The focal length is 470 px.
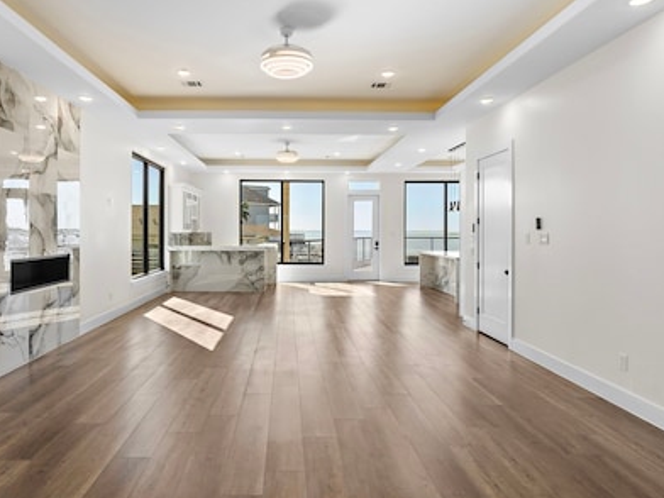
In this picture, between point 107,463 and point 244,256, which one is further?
point 244,256

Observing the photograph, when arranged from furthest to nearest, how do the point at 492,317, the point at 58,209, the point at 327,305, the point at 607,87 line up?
the point at 327,305, the point at 492,317, the point at 58,209, the point at 607,87

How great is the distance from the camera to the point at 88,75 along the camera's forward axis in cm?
419

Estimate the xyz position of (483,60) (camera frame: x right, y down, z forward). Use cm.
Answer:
(144, -183, 462)

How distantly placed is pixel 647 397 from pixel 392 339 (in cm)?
252

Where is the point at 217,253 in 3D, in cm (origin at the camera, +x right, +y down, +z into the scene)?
(-228, 7, 913)

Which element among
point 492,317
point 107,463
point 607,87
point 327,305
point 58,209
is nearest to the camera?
point 107,463

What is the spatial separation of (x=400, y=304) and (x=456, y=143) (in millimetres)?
2791

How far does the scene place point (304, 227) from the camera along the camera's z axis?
38.5 ft

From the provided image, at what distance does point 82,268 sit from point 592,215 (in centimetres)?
522

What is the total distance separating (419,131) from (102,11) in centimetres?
441

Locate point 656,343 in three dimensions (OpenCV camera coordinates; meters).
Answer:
(2.10, 0.60, 3.35)

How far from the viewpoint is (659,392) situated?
10.9 ft

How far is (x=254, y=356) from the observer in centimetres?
462

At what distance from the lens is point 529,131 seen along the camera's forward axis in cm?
486

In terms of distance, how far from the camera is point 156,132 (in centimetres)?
652

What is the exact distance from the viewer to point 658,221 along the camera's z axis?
331 cm

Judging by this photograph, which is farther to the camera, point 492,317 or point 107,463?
point 492,317

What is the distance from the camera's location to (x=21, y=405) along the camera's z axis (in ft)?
10.5

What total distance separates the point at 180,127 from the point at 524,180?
4.26 meters

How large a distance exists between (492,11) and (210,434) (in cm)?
353

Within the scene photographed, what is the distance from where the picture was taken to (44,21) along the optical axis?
135 inches

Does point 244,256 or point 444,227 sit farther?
point 444,227
